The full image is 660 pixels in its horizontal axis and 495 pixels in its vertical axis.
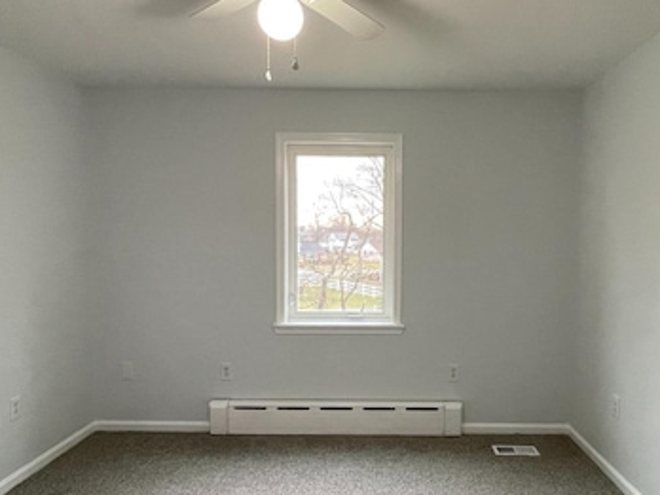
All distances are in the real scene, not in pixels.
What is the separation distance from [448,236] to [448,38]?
1393 millimetres

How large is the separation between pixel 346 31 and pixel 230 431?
2701mm

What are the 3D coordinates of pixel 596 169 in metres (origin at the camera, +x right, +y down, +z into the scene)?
(1.70, -0.49, 3.23)

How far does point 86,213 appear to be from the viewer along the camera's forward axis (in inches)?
152

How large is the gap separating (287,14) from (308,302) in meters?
2.37

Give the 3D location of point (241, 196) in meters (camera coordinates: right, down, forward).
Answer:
(-0.59, -0.35, 3.79)

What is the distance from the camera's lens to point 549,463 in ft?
10.1

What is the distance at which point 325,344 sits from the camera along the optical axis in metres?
3.75

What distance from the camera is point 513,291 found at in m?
3.59

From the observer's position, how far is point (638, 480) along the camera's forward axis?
101 inches

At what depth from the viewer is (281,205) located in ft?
12.4

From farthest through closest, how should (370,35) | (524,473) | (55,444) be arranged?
(55,444) > (524,473) > (370,35)

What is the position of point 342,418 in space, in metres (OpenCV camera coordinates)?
(0.10, 1.19, 3.67)

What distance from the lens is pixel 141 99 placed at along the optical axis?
12.7 feet

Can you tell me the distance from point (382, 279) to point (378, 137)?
1.00 meters

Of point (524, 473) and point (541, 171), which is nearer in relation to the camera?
point (524, 473)

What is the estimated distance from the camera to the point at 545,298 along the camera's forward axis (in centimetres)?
357

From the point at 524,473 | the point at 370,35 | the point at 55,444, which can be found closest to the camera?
the point at 370,35

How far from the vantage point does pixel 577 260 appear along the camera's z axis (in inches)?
138

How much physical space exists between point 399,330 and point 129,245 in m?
1.96

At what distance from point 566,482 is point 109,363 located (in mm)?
3091

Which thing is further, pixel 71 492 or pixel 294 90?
pixel 294 90

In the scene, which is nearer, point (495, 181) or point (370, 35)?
point (370, 35)
